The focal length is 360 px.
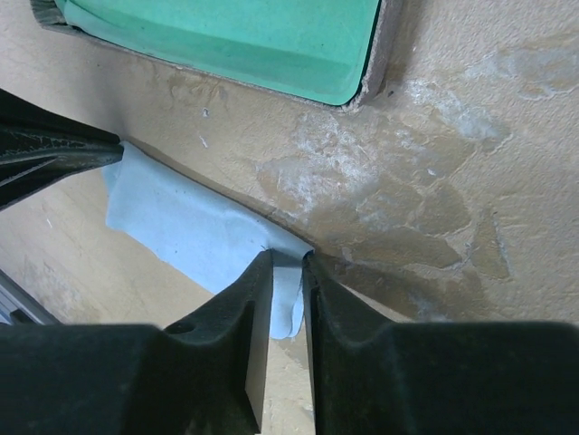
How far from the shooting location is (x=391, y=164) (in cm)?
11.7

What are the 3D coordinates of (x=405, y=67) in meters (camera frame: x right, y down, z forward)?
(0.032, -0.045, 0.103)

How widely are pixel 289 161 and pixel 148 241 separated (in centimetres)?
11.4

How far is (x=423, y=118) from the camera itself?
0.11 meters

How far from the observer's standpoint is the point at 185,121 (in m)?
0.16

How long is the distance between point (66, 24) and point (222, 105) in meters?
0.09

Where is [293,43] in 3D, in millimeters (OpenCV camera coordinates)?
(-1, -58, 114)

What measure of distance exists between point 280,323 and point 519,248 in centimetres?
11.0

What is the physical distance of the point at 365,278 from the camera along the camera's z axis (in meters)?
0.14

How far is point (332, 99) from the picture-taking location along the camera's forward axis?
3.98 inches

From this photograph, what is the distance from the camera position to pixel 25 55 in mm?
208

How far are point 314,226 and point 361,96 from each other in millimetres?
60

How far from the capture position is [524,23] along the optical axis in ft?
0.28

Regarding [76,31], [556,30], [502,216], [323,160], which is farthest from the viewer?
[76,31]

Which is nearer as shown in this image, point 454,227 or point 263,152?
point 454,227

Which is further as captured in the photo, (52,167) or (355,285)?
(52,167)

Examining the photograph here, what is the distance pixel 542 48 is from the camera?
8.5cm

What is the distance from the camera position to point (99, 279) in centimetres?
27.7

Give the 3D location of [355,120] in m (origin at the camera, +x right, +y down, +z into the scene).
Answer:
(0.020, -0.034, 0.117)

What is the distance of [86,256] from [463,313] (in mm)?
266

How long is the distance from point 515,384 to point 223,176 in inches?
5.67

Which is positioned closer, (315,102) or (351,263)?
(315,102)

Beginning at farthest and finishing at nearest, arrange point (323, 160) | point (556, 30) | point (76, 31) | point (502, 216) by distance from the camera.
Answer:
1. point (76, 31)
2. point (323, 160)
3. point (502, 216)
4. point (556, 30)
